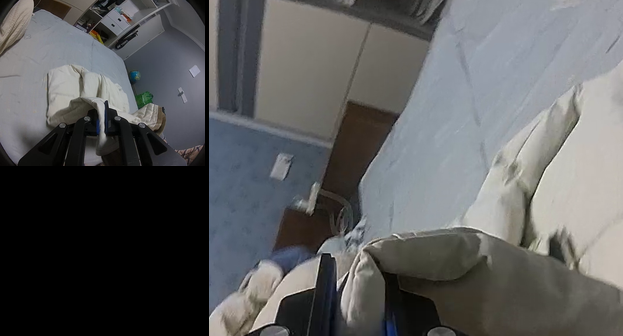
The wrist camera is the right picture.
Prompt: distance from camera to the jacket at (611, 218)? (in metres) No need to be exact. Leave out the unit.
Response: 0.23

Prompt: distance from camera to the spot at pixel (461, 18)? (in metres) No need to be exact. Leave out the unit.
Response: 0.87

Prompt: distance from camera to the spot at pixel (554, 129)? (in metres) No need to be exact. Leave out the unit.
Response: 0.32

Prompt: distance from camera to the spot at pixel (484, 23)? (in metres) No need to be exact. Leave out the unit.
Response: 0.73

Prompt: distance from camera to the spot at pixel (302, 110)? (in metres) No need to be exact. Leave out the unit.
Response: 2.02

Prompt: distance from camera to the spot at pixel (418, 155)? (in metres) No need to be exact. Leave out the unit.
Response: 0.99

